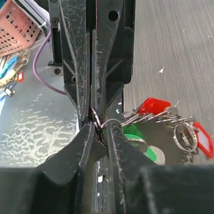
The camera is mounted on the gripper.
Pixel <86, 8> has a depth from the camera of 0.176 m.
Comparing pixel <42, 98> with pixel <188, 113>, the nearer to the camera is pixel <188, 113>.
From where the picture was taken, pixel <37, 135> is about 0.673 m away.
From the viewpoint of this photo, pixel <175, 40> is 0.586 m away.
The distance separating pixel <175, 40> and pixel <42, 98> is roughly 0.419 m.
The z-distance from the camera to pixel <196, 25> is 0.575 m.
Pixel <154, 77> lies at a distance from pixel <188, 113> of about 0.129 m.
